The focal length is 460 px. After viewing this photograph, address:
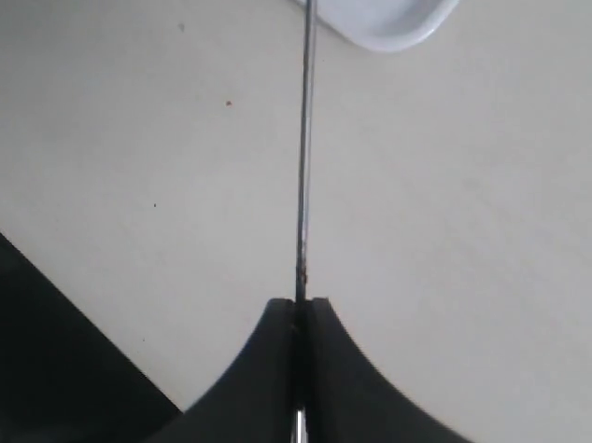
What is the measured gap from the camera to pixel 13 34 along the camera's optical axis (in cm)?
30.9

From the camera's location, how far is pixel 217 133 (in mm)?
270

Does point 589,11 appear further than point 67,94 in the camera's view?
No

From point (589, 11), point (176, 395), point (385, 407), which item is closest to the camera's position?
point (385, 407)

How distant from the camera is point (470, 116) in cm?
22.9

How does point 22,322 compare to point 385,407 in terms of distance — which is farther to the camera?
point 22,322

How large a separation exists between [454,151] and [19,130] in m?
0.28

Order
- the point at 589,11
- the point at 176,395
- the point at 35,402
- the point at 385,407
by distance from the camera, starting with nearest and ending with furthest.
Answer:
the point at 385,407
the point at 589,11
the point at 176,395
the point at 35,402

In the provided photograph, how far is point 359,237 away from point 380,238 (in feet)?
0.04

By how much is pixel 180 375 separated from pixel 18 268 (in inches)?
5.47

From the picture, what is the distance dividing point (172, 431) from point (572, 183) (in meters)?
0.22

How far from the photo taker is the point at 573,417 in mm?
225

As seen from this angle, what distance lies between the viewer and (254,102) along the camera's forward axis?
0.26 meters

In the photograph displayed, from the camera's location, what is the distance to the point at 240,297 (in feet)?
0.89

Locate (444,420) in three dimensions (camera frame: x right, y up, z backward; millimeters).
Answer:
(76, -102, -242)

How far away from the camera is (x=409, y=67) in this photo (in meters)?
0.23

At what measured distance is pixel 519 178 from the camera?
22.4 cm

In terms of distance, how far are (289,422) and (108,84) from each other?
27.6cm

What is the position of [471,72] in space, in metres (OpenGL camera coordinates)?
(0.087, 0.074, -0.227)

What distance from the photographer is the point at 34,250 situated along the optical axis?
1.031 feet

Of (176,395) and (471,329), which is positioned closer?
(471,329)

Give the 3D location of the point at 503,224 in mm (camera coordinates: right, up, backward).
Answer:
(102, -1, -228)

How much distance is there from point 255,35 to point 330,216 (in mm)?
112
